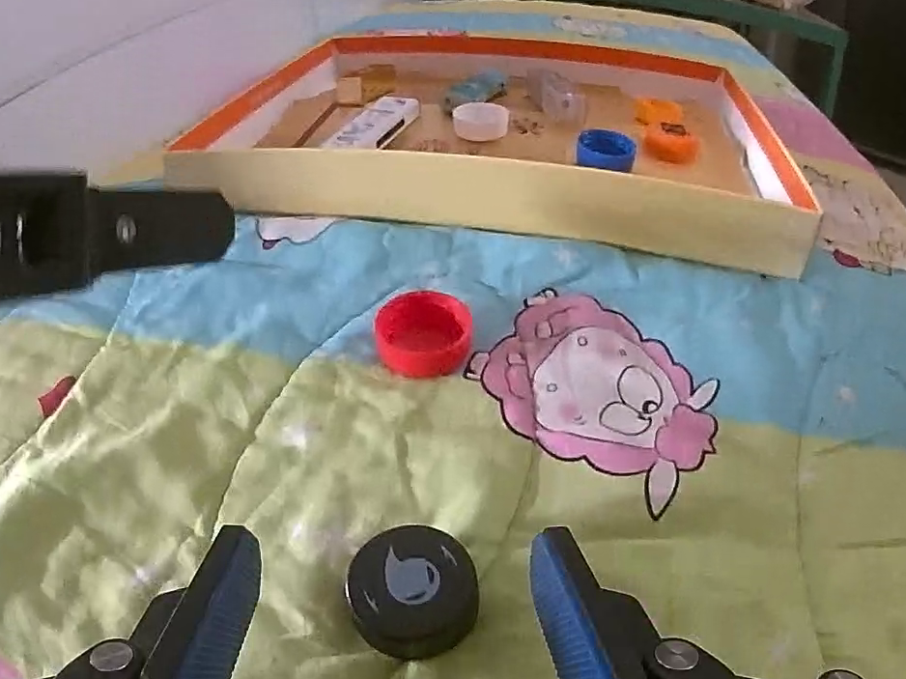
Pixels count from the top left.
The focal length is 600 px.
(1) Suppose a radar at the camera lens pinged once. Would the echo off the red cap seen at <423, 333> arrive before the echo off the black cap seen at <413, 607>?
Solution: no
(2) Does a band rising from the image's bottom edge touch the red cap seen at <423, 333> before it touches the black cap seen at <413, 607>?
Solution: no
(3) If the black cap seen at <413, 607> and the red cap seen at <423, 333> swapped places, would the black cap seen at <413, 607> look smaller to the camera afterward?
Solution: yes
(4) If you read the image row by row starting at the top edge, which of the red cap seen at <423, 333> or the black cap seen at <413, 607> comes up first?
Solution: the red cap
